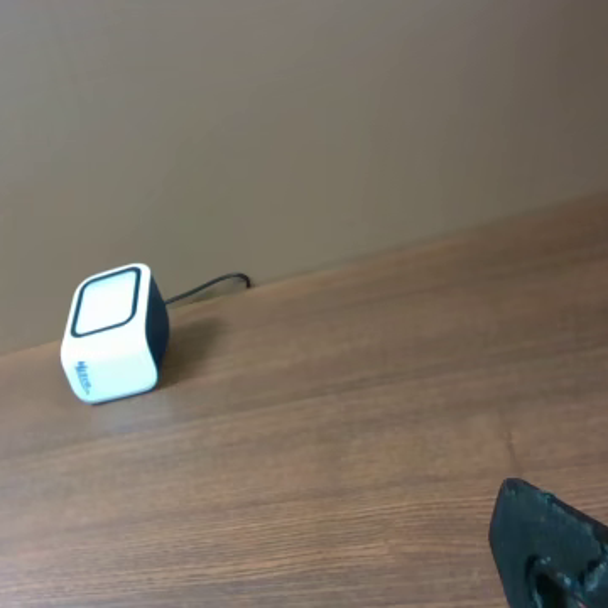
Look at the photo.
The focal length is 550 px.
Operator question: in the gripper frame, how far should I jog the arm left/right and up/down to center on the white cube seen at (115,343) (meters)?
left by 0.105 meters and down by 0.172 meters

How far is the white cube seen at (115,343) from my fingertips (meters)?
0.420 meters

